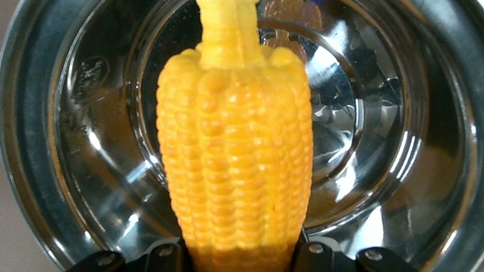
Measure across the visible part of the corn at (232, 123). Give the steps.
Actual size ≈ 5.0 cm
Endpoints: (156, 123), (311, 123)
Size in pixels = 311 - 156 = 155 px
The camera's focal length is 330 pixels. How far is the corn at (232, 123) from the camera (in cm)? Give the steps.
Distance = focal length · actual size / size in pixels = 330 · 5.0 / 155 = 10.6 cm
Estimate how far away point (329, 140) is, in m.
0.23
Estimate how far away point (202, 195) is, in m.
0.10
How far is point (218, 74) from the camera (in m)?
0.10
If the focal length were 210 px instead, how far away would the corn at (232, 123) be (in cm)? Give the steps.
Distance = focal length · actual size / size in pixels = 210 · 5.0 / 155 = 6.8 cm
